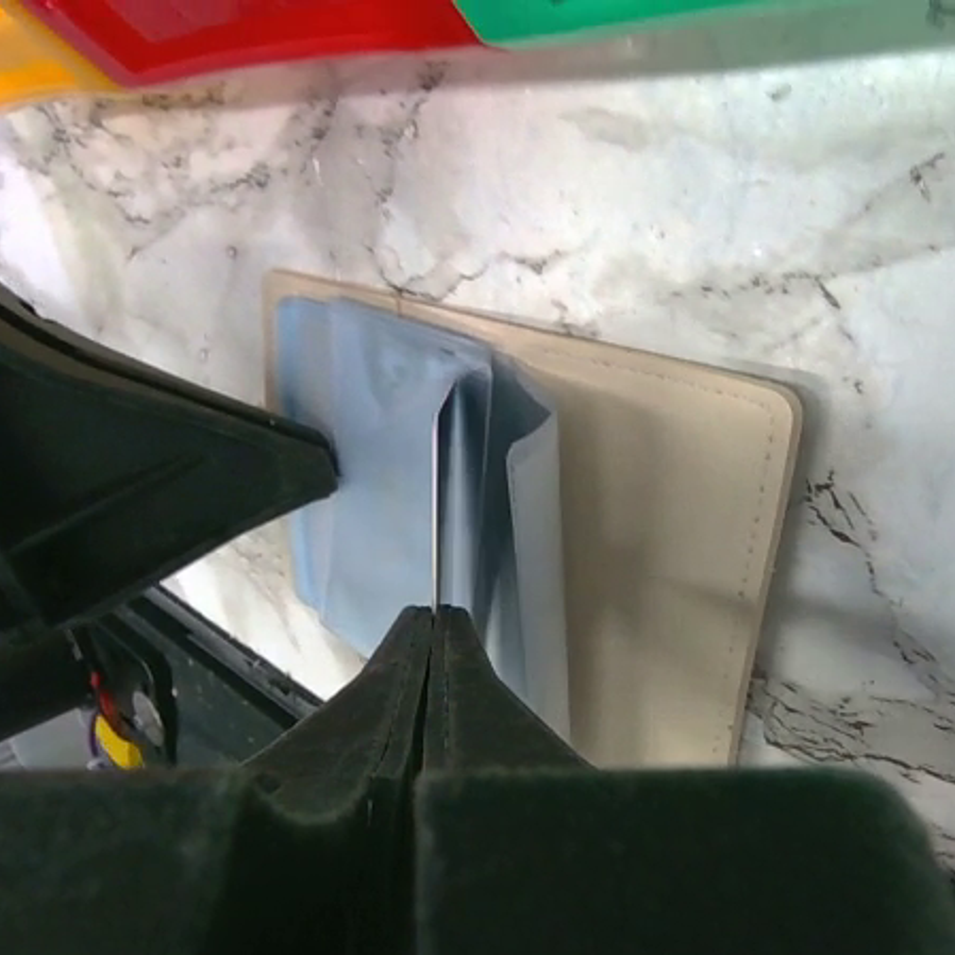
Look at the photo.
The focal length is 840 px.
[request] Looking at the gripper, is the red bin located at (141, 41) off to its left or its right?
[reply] left
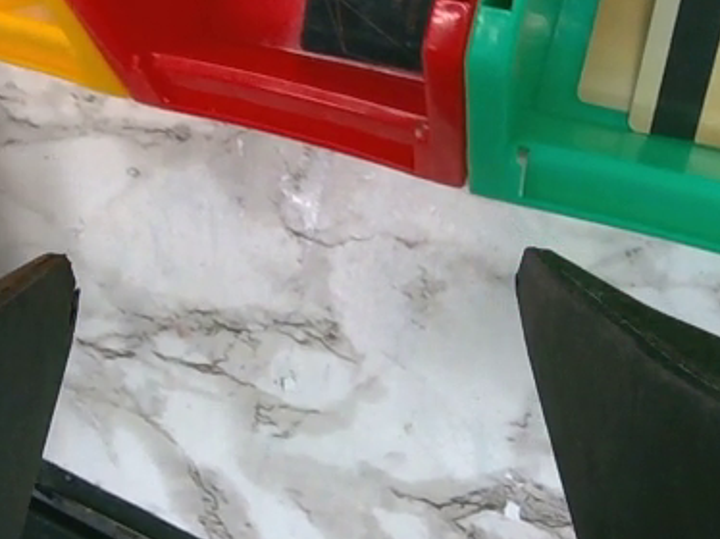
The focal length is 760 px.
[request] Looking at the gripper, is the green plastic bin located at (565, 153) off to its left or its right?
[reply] right
